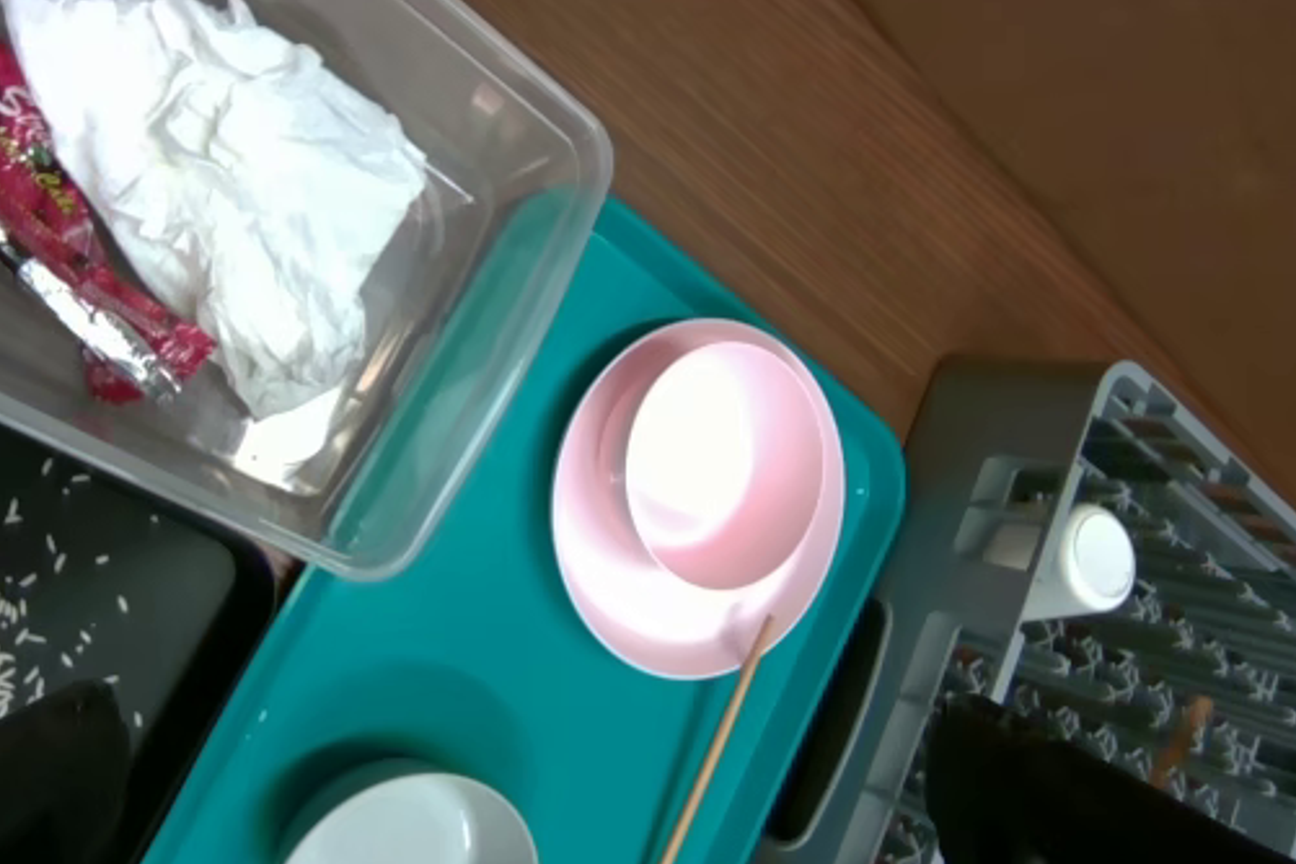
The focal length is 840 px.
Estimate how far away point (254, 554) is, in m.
0.355
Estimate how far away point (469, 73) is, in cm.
30.1
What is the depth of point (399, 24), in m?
0.298
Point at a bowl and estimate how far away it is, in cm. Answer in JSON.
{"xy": [404, 829], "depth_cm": 38.6}
